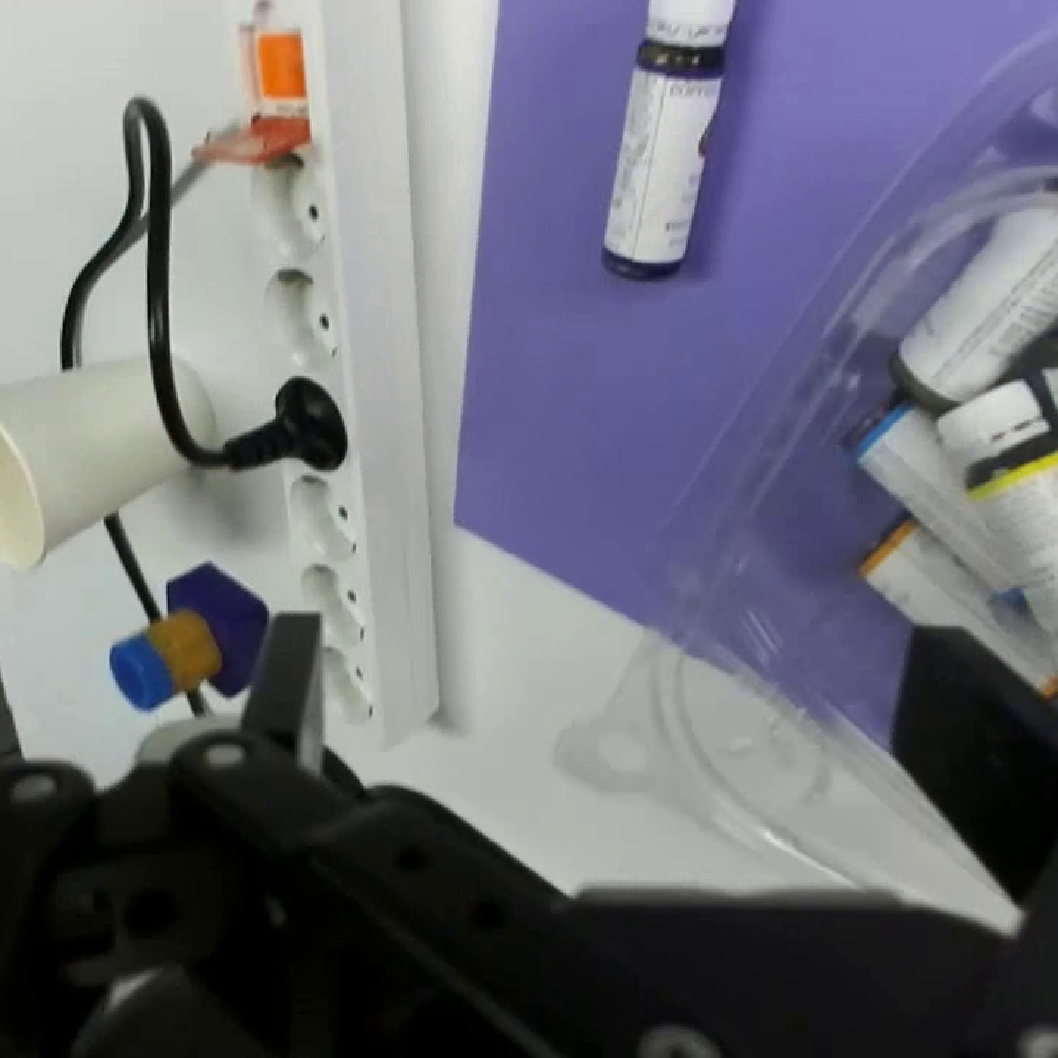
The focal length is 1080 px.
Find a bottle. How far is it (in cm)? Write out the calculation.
Position in the image: (681, 53)
Endpoints: (625, 129), (707, 143)
Apparent size = √((707 − 625)² + (143 − 129)²) = 83 px
Actual size ≈ 2.3 cm
Distance from the camera = focal length × actual size / apparent size = 1080 × 2.3 / 83 = 29.9 cm
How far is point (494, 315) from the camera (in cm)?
38.9
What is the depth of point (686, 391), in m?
0.35
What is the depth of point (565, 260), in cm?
35.9
